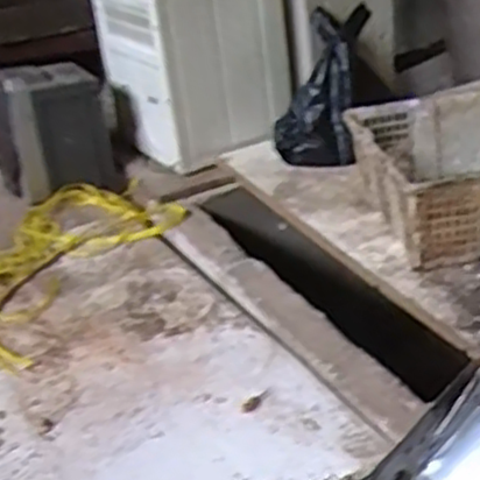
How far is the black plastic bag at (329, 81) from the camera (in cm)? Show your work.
Opposite edges: (322, 7), (302, 166)
Real span ≈ 33.1 cm
Span in the image = √((322 − 302)² + (166 − 7)²) = 160 px
Focal length ≈ 830 px
Depth = focal length × real span / span in the image = 830 × 33.1 / 160 = 171.7 cm
